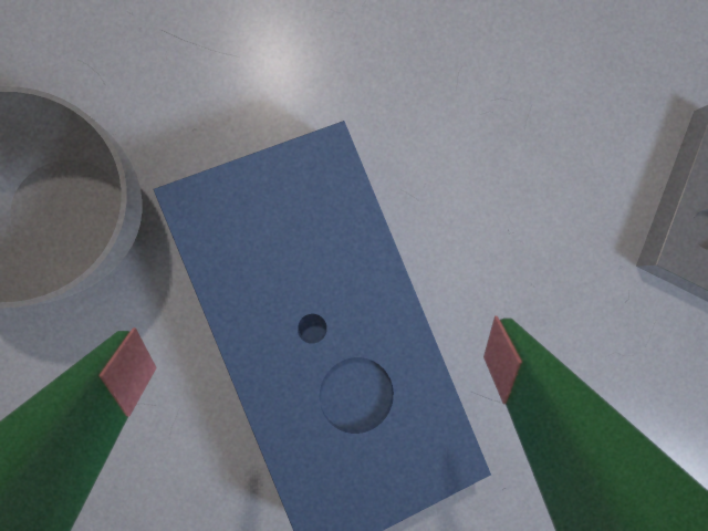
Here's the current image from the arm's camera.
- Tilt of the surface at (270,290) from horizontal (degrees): 0
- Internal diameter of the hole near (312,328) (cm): 1.5
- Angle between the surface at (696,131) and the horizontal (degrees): 90
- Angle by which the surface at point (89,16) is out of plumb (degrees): 90
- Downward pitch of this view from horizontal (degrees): 83
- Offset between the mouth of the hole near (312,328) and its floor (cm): 0.9
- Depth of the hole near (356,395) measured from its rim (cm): 0.4
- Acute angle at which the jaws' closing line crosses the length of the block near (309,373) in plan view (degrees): 69
